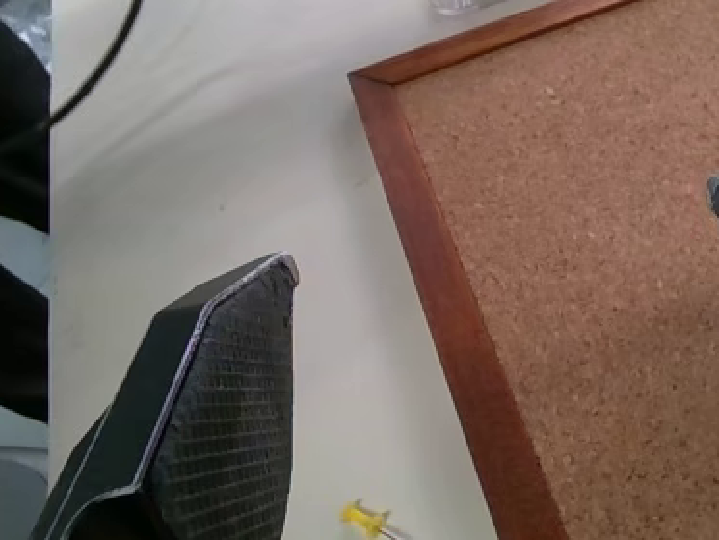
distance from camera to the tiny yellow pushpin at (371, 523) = 9.2 in
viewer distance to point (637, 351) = 9.3 in
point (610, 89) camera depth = 12.0 in
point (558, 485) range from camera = 8.6 in
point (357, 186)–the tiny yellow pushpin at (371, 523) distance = 5.5 in
